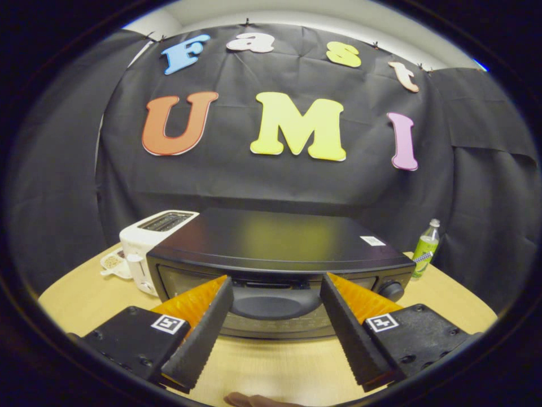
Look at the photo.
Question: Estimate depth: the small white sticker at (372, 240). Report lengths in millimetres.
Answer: Roughly 246 millimetres from the viewpoint.

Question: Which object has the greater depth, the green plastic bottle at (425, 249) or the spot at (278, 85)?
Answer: The spot at (278, 85) is more distant.

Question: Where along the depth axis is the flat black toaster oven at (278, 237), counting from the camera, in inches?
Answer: 9.7 inches, roughly.

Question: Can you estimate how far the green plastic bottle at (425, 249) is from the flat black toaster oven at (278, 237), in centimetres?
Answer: The distance is about 42.3 centimetres.

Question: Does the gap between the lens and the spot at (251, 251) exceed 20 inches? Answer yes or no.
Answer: No

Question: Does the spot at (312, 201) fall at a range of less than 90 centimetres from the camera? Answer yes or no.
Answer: Yes

